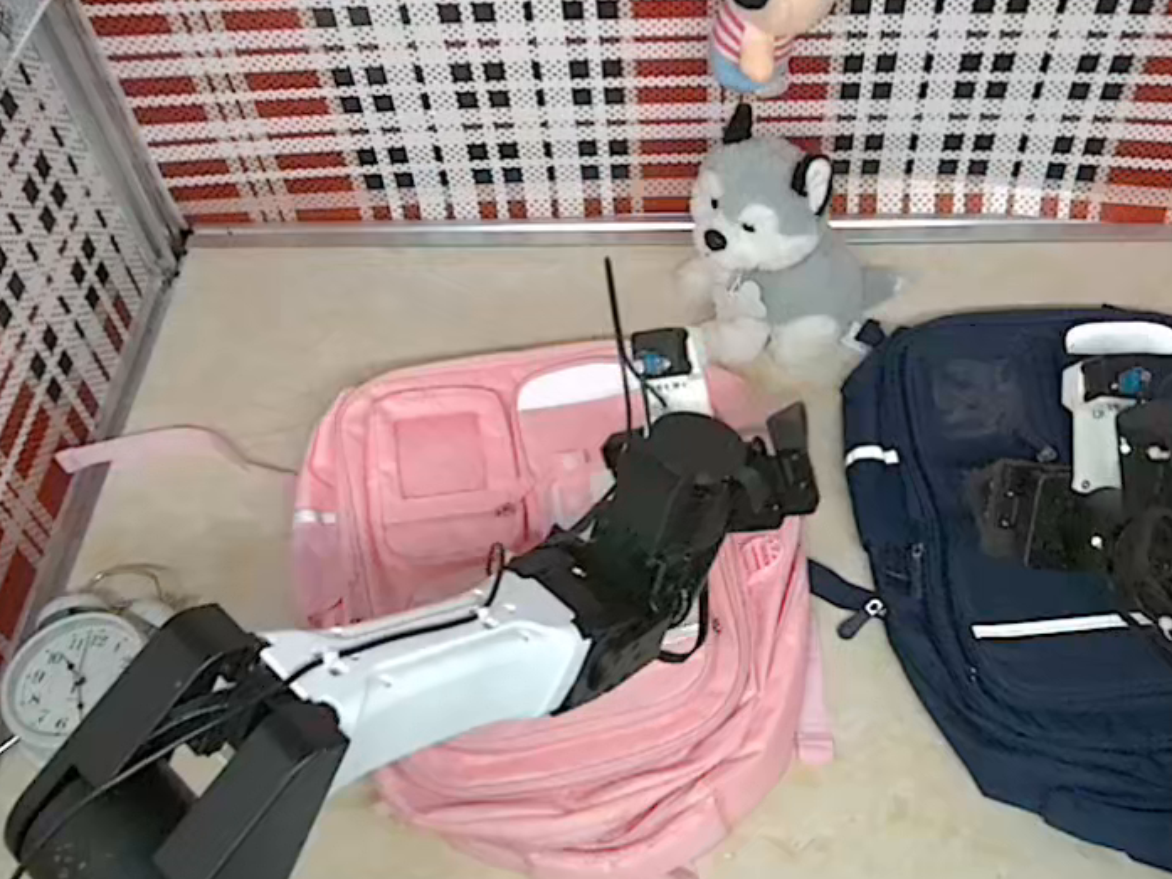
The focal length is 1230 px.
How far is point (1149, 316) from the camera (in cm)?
110.4
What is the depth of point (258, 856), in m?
0.455
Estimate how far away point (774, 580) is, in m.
0.943
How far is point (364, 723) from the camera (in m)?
0.493
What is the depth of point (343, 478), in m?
0.965
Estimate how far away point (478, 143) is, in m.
1.220
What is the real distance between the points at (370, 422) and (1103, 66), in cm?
73.9
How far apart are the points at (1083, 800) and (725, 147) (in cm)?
56.5
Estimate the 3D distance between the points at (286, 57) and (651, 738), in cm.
69.2
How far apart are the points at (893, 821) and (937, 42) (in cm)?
67.5
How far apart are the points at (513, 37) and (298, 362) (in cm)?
35.5
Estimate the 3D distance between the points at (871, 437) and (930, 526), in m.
0.101
